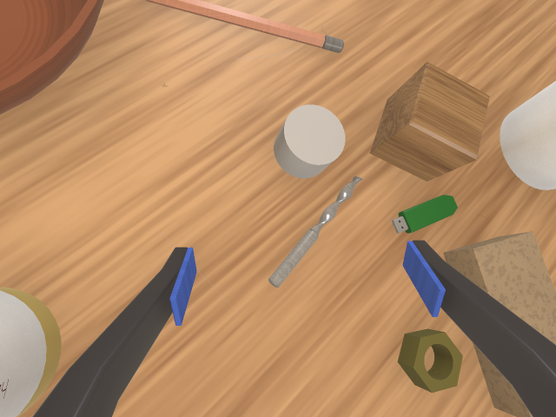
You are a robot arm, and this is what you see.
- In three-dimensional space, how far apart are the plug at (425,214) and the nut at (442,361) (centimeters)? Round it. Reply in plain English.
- The straight-line distance between the plug at (425,214) and the nut at (442,361) is 8 cm.
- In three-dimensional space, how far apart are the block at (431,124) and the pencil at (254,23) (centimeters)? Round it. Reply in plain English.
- The straight-line distance between the block at (431,124) and the pencil at (254,23) is 11 cm.
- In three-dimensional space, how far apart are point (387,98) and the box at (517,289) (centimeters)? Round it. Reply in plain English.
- The straight-line distance between point (387,98) and the box at (517,289) is 13 cm.
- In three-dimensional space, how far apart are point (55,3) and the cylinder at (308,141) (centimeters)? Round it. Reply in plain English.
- The straight-line distance between point (55,3) and the cylinder at (308,141) is 14 cm.
